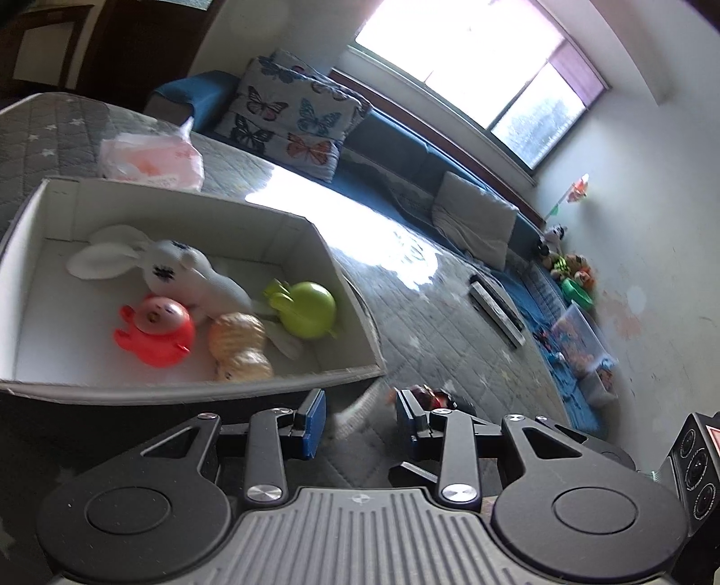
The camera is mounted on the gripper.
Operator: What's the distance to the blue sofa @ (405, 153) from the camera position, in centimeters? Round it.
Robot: 178cm
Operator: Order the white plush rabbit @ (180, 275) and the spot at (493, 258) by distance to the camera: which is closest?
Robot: the white plush rabbit @ (180, 275)
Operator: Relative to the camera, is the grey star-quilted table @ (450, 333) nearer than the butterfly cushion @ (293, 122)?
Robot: yep
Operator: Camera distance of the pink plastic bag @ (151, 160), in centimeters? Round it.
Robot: 28cm
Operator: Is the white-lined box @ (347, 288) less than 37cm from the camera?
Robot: yep
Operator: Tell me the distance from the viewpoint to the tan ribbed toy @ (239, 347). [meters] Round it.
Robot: 0.23m
